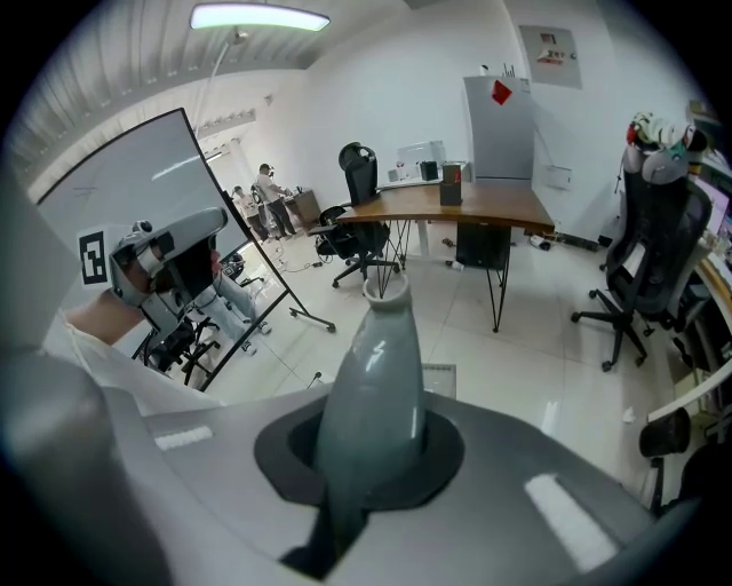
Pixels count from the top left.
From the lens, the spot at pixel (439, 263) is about 5.2 feet away.
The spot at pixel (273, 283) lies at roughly 7.2 feet from the camera.
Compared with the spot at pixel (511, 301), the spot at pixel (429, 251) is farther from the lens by 2.4 feet.
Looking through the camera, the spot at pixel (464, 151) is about 4.7 feet away.
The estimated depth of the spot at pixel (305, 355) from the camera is 4.0 feet.
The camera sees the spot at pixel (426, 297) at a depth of 4.4 feet.
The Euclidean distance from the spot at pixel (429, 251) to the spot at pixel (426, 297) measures 2.3 feet.
